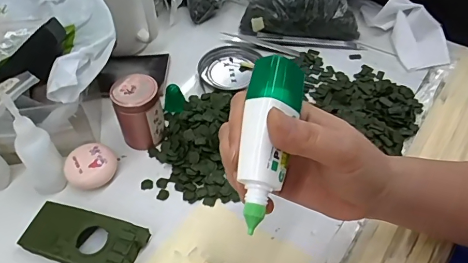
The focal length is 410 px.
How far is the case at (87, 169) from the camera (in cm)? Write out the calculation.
Opposite edges: (63, 166), (117, 166)
True size ~ 5.2 cm
Size in the image = 117 - 63 = 54 px
Distance = focal length * true size / size in the image = 410 * 5.2 / 54 = 39.5 cm
